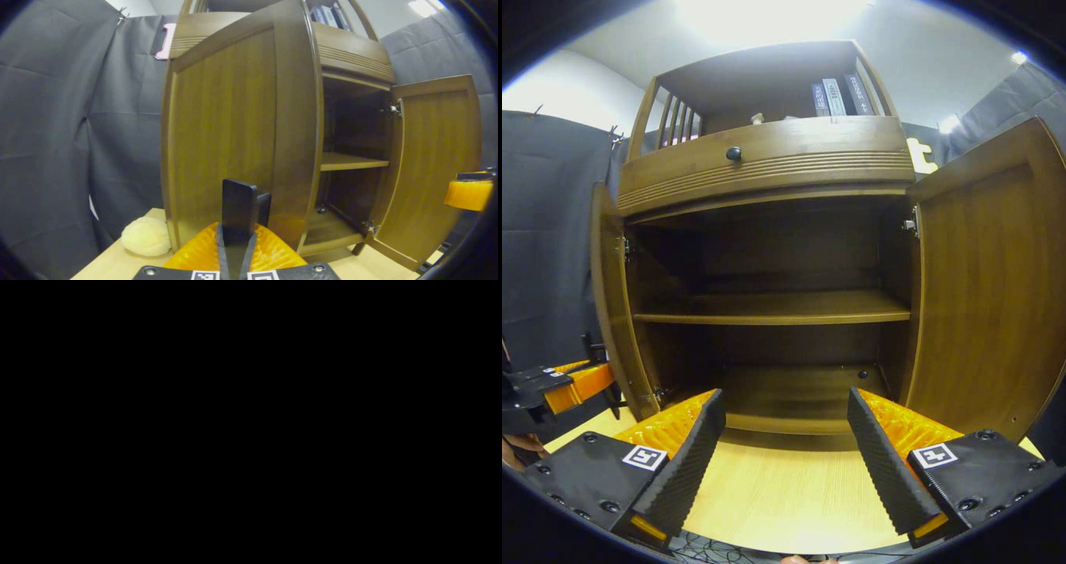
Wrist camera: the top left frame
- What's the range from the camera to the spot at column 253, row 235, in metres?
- It's 0.097m away.
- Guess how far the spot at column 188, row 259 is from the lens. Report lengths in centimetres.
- That's 7.1cm.
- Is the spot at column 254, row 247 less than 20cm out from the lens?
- Yes.
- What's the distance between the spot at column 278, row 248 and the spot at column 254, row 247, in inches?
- Somewhere around 0.6in.
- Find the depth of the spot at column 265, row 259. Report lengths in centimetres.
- That's 7.5cm.
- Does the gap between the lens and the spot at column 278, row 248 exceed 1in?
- Yes.
